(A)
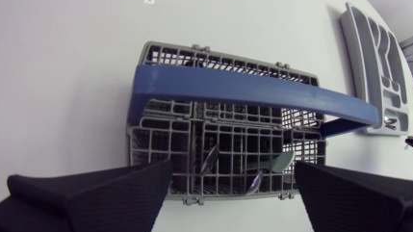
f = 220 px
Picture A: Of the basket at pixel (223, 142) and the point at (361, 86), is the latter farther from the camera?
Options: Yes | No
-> Yes
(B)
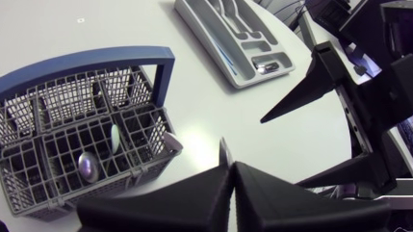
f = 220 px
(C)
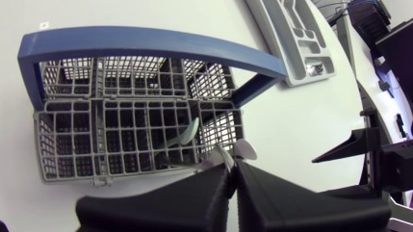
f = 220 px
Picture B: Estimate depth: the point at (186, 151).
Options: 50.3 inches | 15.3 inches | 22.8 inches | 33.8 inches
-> 15.3 inches
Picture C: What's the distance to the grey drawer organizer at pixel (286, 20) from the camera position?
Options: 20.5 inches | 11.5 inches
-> 20.5 inches
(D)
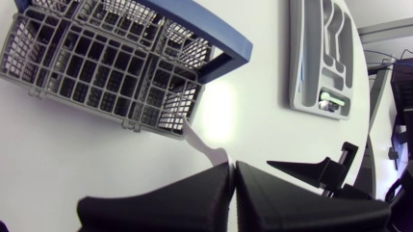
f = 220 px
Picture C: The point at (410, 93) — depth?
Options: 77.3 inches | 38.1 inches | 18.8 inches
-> 38.1 inches
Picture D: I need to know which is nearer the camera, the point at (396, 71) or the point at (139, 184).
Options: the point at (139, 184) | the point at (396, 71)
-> the point at (139, 184)
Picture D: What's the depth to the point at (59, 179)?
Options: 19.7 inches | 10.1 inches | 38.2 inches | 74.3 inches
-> 10.1 inches
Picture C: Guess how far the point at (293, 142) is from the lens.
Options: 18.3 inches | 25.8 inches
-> 18.3 inches
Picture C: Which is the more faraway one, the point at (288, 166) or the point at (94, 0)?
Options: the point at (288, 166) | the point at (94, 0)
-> the point at (288, 166)
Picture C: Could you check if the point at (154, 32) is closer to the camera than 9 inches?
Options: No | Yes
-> Yes
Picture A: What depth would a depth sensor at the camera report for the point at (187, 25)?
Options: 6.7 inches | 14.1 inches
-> 14.1 inches
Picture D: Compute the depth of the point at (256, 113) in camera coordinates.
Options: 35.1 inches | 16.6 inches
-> 16.6 inches
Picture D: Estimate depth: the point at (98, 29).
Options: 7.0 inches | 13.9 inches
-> 7.0 inches
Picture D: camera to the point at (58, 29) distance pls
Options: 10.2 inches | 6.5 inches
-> 6.5 inches
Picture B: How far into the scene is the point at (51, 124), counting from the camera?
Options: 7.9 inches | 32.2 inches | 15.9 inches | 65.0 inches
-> 7.9 inches
